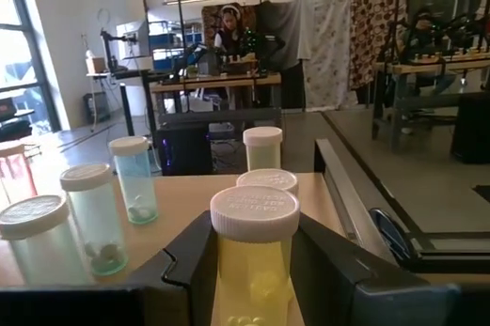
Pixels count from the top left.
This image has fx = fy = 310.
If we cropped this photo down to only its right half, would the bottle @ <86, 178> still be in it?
No

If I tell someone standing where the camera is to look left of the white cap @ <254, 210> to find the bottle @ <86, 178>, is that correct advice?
Yes

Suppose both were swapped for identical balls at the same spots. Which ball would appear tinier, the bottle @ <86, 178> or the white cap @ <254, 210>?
The bottle

